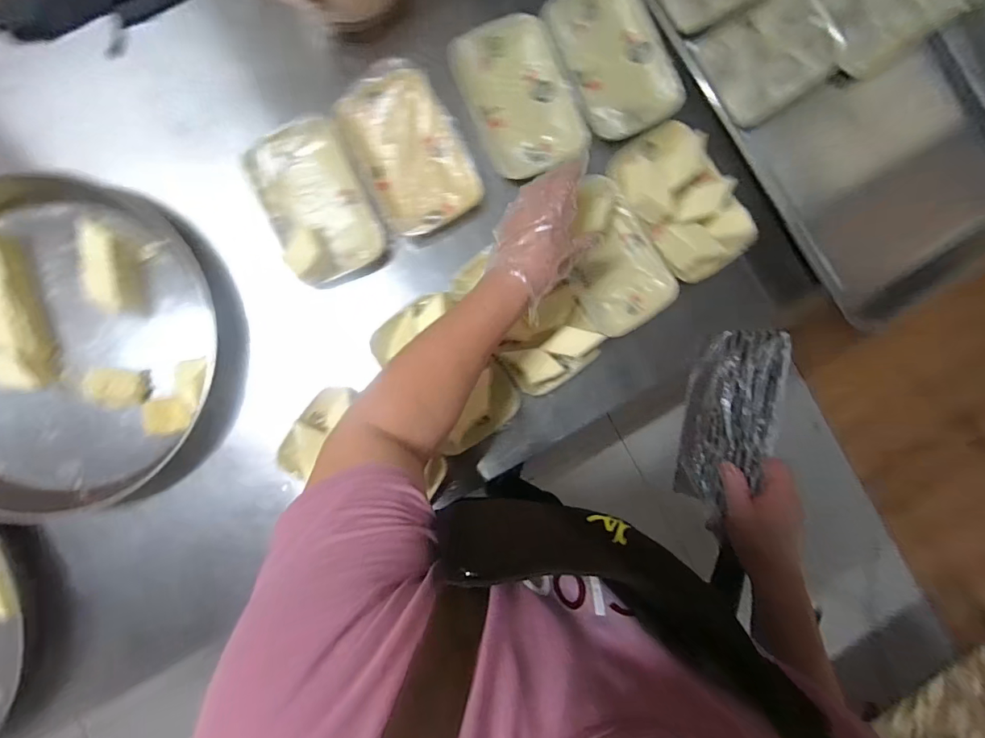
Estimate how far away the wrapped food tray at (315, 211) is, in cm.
54.9
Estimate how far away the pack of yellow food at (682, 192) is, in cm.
57.3
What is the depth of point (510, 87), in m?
0.562
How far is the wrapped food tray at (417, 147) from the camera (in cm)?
55.9
